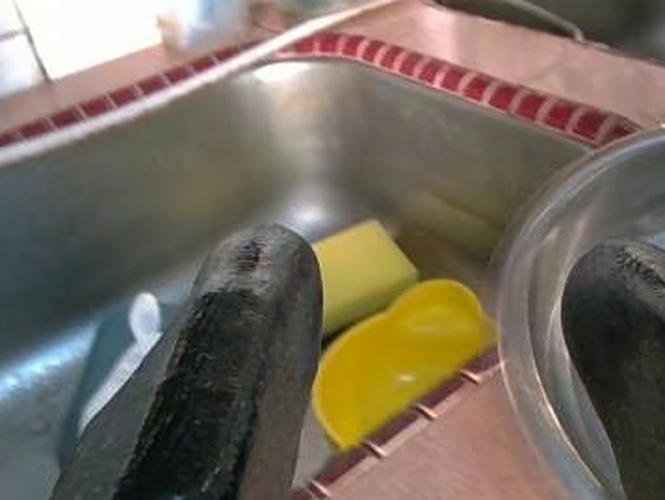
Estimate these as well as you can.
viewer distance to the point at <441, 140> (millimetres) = 464
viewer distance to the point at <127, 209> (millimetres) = 508
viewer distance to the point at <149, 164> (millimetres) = 507
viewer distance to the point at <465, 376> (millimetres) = 241
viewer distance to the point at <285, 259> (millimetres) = 97
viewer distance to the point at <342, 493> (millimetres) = 215
